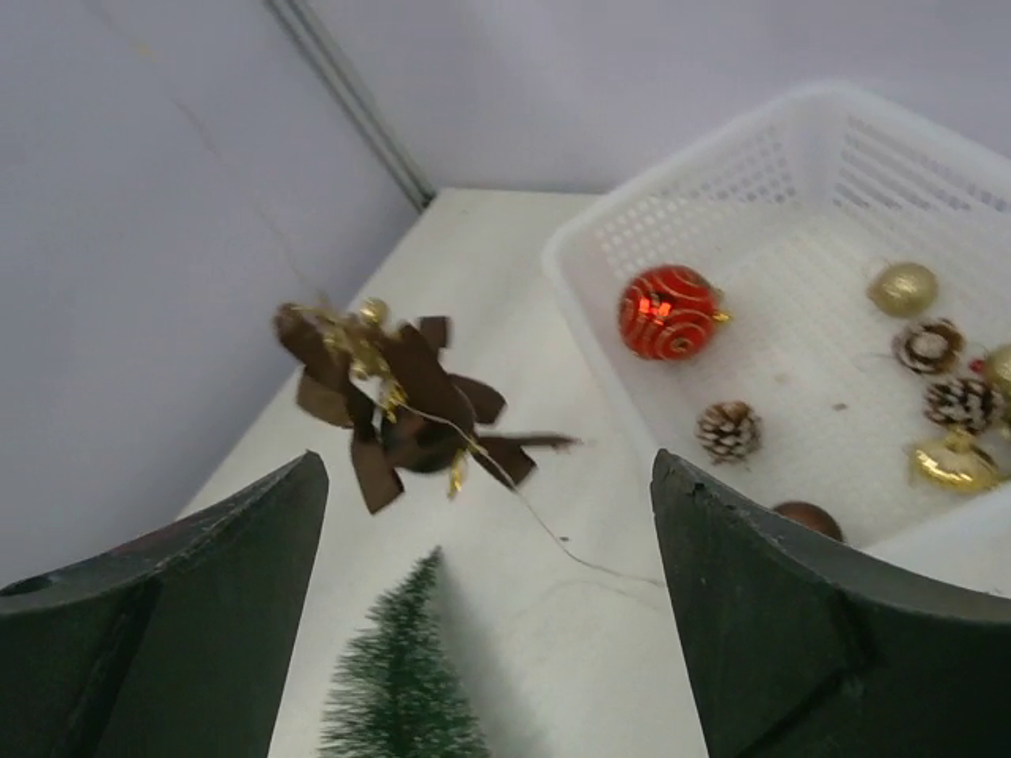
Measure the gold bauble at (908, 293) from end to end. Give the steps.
True size: about 3.8 cm
Edge pixels: (884, 269), (924, 309)
Apparent size = sqrt((924 - 884)^2 + (309 - 269)^2) = 57 px
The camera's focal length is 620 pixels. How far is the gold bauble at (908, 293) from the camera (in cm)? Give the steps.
Depth = focal length * true size / apparent size = 620 * 3.8 / 57 = 41.3 cm
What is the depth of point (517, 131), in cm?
70.3
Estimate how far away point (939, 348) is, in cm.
37.7
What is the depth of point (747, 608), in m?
0.094
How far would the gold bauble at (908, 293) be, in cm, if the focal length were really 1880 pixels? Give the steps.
Depth = focal length * true size / apparent size = 1880 * 3.8 / 57 = 125.3 cm
